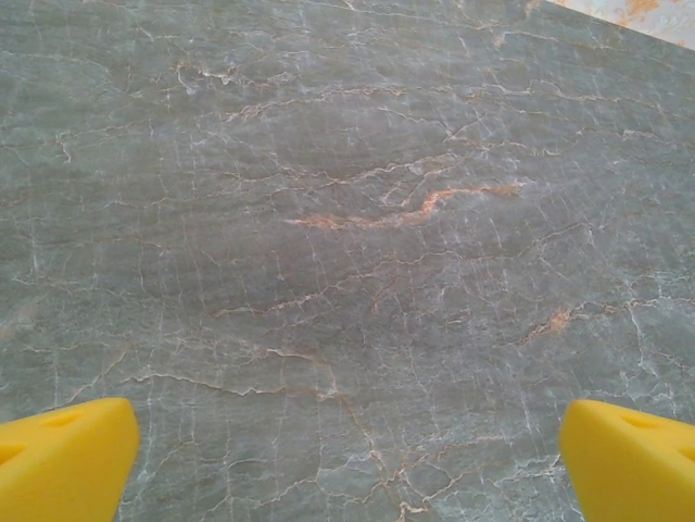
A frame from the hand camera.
Nearer to camera: the point at column 23, row 32, or the point at column 595, row 134? -> the point at column 23, row 32
Can you tell me whether the point at column 471, row 494 or the point at column 488, row 49 is closer to the camera? -> the point at column 471, row 494
From where this photo was taken, how far away is the point at column 83, row 139? Use cm. -> around 24.8 centimeters
